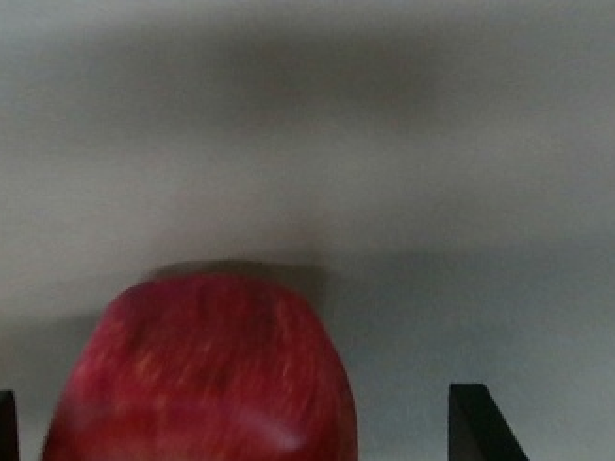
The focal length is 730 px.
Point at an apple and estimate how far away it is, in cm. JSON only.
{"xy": [199, 454], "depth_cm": 13.2}
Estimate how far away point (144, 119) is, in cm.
16.7
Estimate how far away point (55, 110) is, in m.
0.166
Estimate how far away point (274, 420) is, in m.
0.136
